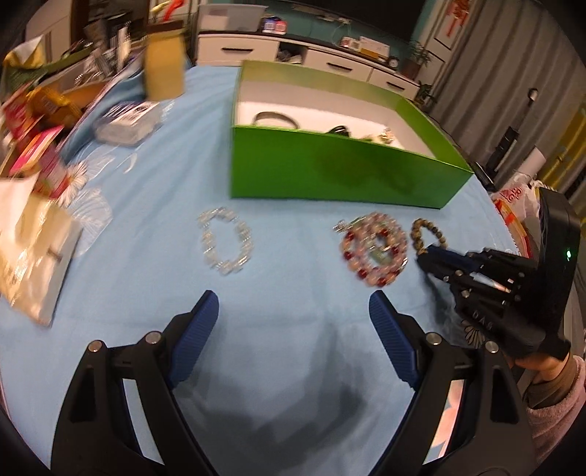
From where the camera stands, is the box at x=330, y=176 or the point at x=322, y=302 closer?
point at x=322, y=302
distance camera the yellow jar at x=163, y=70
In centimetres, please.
23.4
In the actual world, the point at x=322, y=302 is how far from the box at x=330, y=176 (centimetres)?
10.3
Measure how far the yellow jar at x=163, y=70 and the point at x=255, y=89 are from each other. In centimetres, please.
15.5
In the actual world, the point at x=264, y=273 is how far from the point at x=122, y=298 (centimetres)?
11.0
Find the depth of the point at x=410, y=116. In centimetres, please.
30.1
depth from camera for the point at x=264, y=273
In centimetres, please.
16.1
